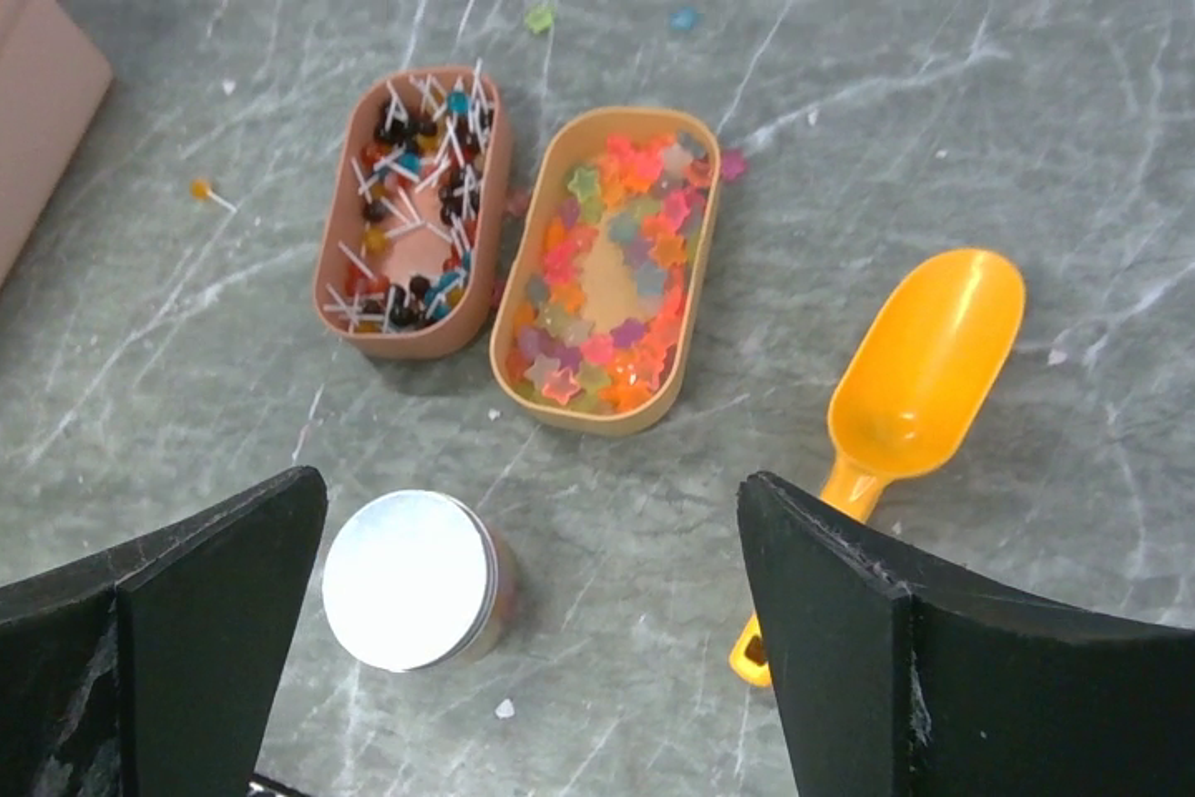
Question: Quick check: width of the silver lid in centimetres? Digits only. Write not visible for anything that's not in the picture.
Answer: 8.0

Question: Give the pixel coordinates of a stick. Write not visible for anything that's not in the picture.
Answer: 198,190

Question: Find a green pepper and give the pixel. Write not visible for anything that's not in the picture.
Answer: not visible

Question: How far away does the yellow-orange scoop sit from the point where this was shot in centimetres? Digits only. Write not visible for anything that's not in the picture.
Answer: 34.9

